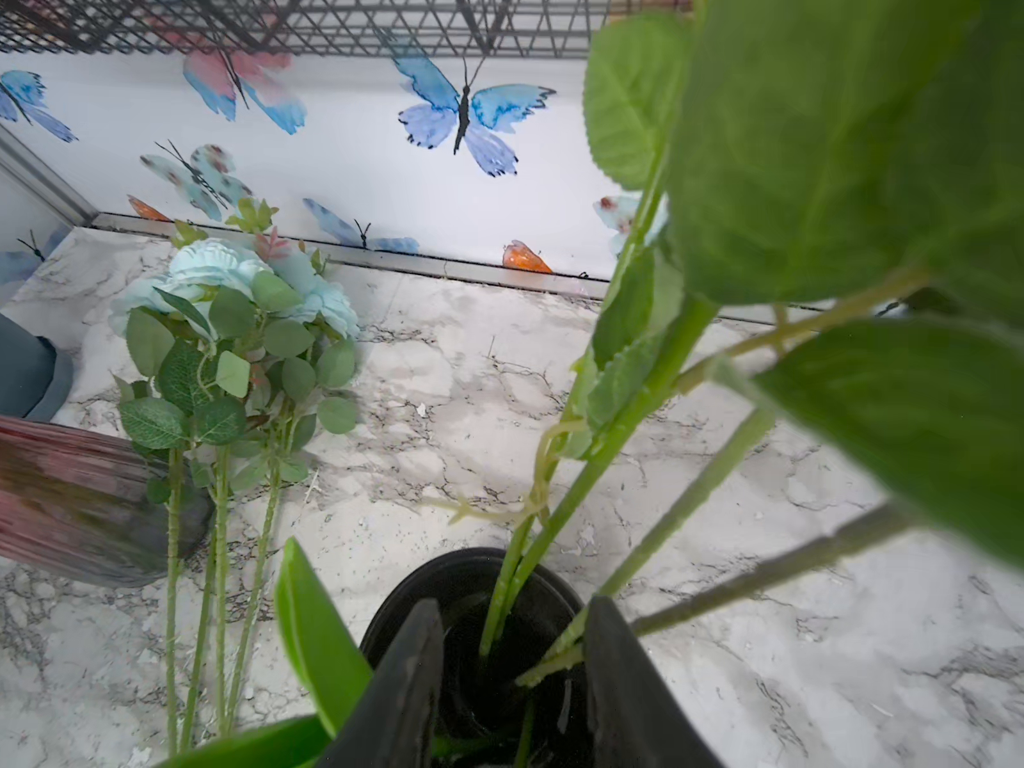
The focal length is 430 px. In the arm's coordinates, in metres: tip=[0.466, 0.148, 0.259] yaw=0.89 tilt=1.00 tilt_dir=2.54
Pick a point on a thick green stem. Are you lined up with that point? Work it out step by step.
Thick green stem: pixel (172, 667)
Where the gripper would land if it went straight down: (541, 646)
Offset right in the picture ~ -0.285 m
Offset up in the picture ~ -0.017 m
Picture right, in the arm's axes = (cos(yaw), sin(yaw)) = (cos(0.89), sin(0.89)) = (0.629, 0.777)
Picture up, in the arm's axes = (-sin(yaw), cos(yaw)) = (-0.777, 0.629)
Move = offset right * picture right + offset up * picture up = -0.285 * (0.629, 0.777) + (-0.017) * (-0.777, 0.629) = (-0.166, -0.232) m
New position = tip + move = (0.466, 0.148) + (-0.166, -0.232) = (0.300, -0.084) m
Distance to move = sqrt((-0.166)**2 + (-0.232)**2) = 0.285 m
Lined up (within 0.02 m)? 0.285 >= 0.02, so no
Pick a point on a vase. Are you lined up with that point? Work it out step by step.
Vase: pixel (27, 489)
Where the gripper would land if it went straight down: (541, 646)
Offset right in the picture ~ -0.302 m
Offset up in the picture ~ 0.072 m
Picture right, in the arm's axes = (cos(yaw), sin(yaw)) = (cos(0.89), sin(0.89)) = (0.629, 0.777)
Picture up, in the arm's axes = (-sin(yaw), cos(yaw)) = (-0.777, 0.629)
Move = offset right * picture right + offset up * picture up = -0.302 * (0.629, 0.777) + 0.072 * (-0.777, 0.629) = (-0.246, -0.189) m
New position = tip + move = (0.466, 0.148) + (-0.246, -0.189) = (0.220, -0.041) m
Distance to move = sqrt((-0.246)**2 + (-0.189)**2) = 0.310 m
Lined up (within 0.02 m)? 0.310 >= 0.02, so no
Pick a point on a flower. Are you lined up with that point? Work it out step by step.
Flower: pixel (326, 299)
Where the gripper would land if it went straight down: (541, 646)
Offset right in the picture ~ -0.191 m
Offset up in the picture ~ 0.262 m
Picture right, in the arm's axes = (cos(yaw), sin(yaw)) = (cos(0.89), sin(0.89)) = (0.629, 0.777)
Picture up, in the arm's axes = (-sin(yaw), cos(yaw)) = (-0.777, 0.629)
Move = offset right * picture right + offset up * picture up = -0.191 * (0.629, 0.777) + 0.262 * (-0.777, 0.629) = (-0.324, 0.016) m
New position = tip + move = (0.466, 0.148) + (-0.324, 0.016) = (0.142, 0.164) m
Distance to move = sqrt((-0.324)**2 + 0.016**2) = 0.324 m
Lined up (within 0.02 m)? 0.324 >= 0.02, so no
